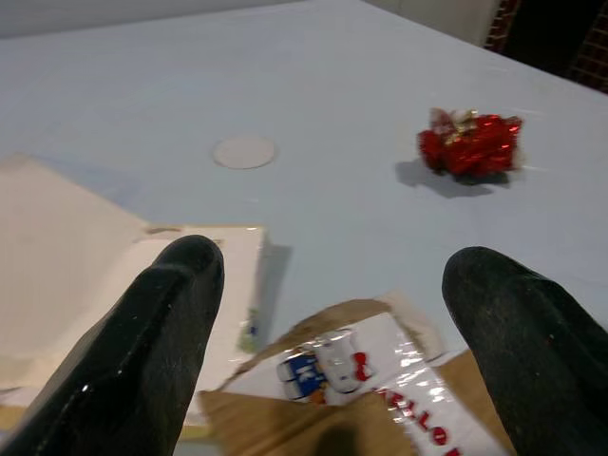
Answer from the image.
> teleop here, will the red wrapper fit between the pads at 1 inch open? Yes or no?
No
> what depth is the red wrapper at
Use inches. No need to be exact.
10 inches
